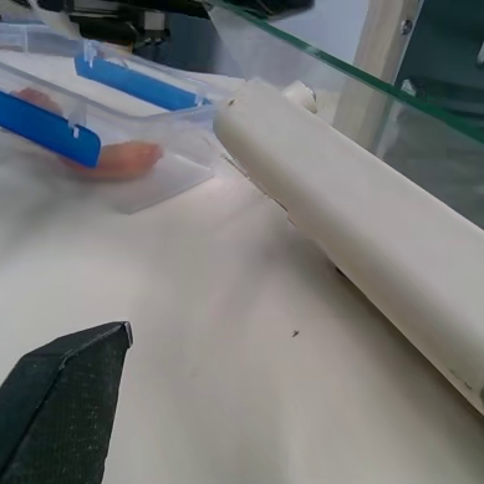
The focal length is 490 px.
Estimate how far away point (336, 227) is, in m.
0.120
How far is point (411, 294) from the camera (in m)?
0.101
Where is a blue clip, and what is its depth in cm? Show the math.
Pixel: (34, 123)
Edge pixels: (1, 127), (16, 97)
Apparent size = √((16 − 1)² + (127 − 97)²) = 34 px
Real size ≈ 2.0 cm
Depth = focal length × real size ÷ apparent size = 490 × 2.0 ÷ 34 = 28.8 cm
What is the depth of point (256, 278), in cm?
28.7
